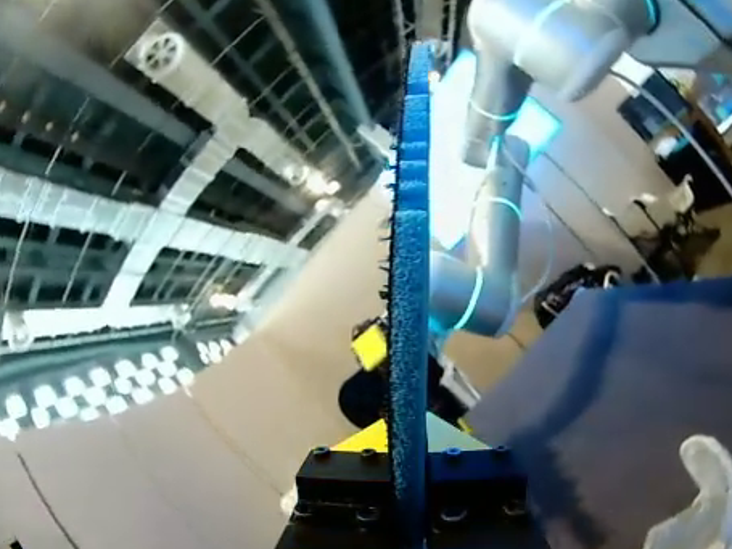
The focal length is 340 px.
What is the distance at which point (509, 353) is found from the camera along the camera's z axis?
86.67 inches

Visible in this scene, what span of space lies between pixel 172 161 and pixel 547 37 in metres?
5.613

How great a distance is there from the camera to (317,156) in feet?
22.383

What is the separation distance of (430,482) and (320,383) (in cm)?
275.3

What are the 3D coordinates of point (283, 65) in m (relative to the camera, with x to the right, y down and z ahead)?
(-1.412, -3.314, 4.599)

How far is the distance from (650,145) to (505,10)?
2.493 m

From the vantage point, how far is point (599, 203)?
1.856m

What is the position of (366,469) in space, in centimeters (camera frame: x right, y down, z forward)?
(-0.1, 4.5, 7.0)

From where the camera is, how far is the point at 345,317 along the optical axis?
2.519 m

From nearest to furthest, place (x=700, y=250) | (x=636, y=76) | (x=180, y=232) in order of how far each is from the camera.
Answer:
1. (x=700, y=250)
2. (x=636, y=76)
3. (x=180, y=232)

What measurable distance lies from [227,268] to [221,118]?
11.603ft

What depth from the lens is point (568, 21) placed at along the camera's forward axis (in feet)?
0.827

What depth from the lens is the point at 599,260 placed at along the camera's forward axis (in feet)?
6.171

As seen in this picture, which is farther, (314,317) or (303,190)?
(303,190)

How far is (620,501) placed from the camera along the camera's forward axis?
0.811 ft

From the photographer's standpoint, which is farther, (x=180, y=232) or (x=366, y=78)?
(x=366, y=78)

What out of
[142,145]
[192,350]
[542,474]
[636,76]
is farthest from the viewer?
[192,350]

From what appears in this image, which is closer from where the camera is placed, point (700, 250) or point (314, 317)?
point (700, 250)

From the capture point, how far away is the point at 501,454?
2.61 inches

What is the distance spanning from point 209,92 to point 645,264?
4.963m

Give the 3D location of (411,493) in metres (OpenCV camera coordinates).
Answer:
(0.008, 0.048, 0.063)

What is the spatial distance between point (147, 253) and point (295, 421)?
3924 mm

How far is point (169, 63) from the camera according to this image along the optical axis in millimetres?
2974
